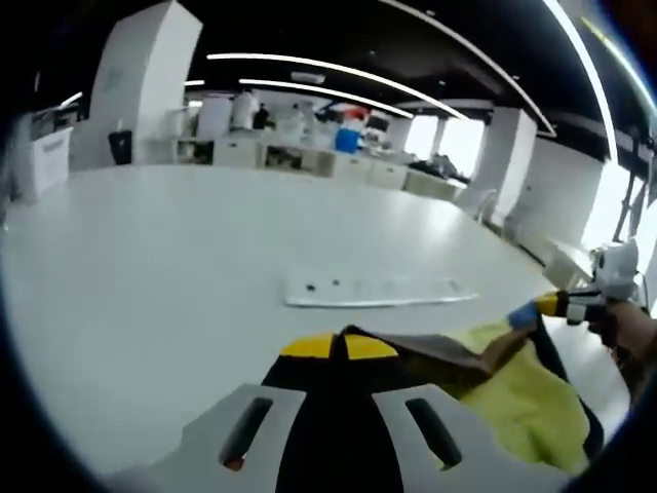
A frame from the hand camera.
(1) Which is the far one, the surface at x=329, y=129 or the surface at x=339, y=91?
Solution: surface at x=339, y=91
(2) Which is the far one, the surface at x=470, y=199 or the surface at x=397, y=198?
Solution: surface at x=470, y=199
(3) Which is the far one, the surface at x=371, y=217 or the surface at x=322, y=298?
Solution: surface at x=371, y=217
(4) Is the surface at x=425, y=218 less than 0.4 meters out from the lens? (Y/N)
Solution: N.
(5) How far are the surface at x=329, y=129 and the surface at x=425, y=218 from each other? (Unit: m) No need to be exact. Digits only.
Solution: 1.72
